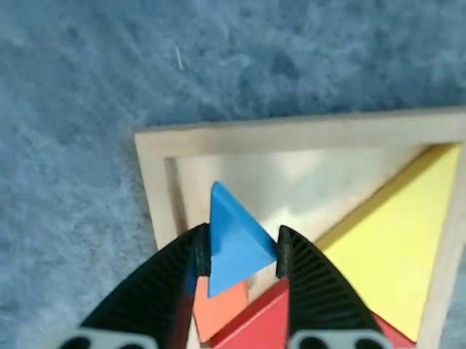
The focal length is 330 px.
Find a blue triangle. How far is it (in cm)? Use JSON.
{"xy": [243, 247], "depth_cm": 11.4}
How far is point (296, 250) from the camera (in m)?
0.107
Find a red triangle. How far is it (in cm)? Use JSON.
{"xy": [259, 327], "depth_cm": 14.8}
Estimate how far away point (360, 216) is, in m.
0.125
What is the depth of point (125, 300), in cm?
8.5
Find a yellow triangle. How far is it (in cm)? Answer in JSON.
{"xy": [382, 246], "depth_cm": 12.7}
